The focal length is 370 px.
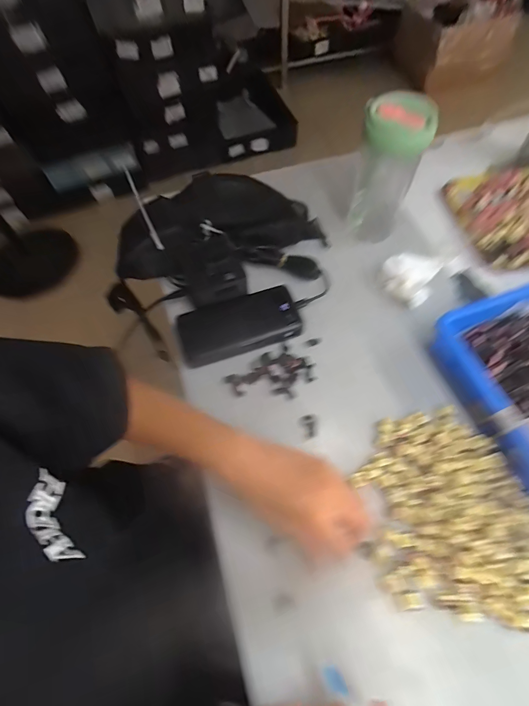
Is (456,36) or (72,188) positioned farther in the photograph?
(456,36)

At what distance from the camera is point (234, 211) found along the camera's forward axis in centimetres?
57.1

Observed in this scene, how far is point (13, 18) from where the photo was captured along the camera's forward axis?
49.34 inches

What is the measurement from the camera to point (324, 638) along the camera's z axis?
322mm

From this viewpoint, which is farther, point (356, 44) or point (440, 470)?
point (356, 44)

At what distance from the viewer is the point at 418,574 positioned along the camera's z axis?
1.126 feet

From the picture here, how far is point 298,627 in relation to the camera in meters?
0.331

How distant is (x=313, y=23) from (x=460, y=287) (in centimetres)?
214.0

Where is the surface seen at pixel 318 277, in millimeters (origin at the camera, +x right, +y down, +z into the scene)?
(75, -106, 514)

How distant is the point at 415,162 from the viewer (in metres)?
0.456

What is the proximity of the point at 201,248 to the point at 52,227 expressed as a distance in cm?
137.9

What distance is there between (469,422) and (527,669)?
21.6 cm

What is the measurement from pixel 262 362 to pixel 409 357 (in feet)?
0.609

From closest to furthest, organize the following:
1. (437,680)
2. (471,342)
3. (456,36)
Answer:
1. (437,680)
2. (471,342)
3. (456,36)

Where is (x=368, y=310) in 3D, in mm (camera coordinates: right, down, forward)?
(141, -58, 495)

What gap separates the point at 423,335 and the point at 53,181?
1794 millimetres

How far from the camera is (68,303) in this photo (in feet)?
5.288

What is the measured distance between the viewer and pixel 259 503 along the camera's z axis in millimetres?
319

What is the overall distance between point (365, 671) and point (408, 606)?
0.064 meters

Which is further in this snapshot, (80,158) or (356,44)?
(356,44)

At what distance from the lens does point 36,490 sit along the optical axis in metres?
0.254

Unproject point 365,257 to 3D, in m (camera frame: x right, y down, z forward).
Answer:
(0.149, -0.141, 0.540)

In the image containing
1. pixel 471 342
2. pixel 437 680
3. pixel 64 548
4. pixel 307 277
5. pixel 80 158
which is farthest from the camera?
pixel 80 158
